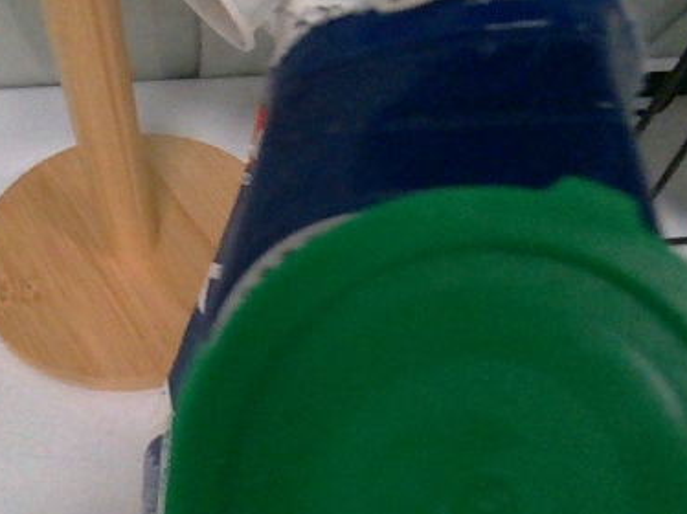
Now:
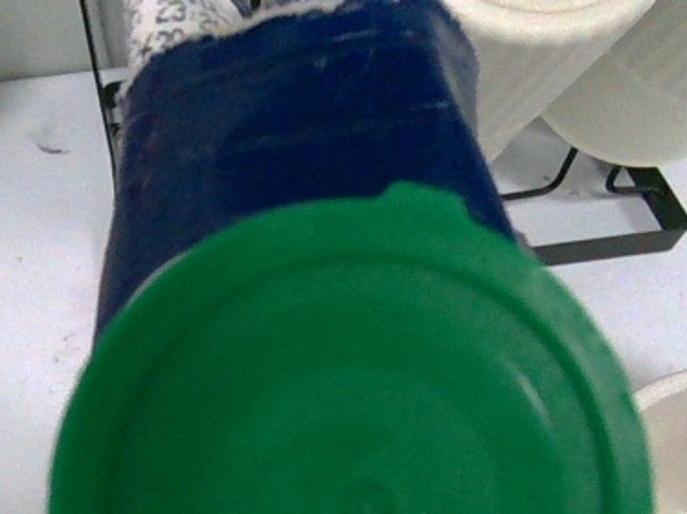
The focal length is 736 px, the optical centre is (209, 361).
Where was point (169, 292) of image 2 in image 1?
moved
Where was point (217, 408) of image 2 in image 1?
moved
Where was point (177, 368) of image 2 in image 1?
moved
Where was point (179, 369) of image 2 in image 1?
moved
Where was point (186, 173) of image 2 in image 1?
on the gripper
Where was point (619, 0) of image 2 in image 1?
out of view
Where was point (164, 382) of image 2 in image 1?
moved
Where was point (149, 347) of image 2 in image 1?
moved
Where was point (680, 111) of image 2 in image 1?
out of view
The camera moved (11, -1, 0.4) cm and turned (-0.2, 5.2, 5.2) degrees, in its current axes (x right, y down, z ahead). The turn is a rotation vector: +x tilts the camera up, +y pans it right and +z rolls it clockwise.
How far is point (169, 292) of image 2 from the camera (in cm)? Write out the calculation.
Match in image 1: it moved, so can't triangulate
Depth ≈ 5.2 cm
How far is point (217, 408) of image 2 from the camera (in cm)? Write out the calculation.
Match in image 1: it moved, so can't triangulate
Depth ≈ 5.5 cm
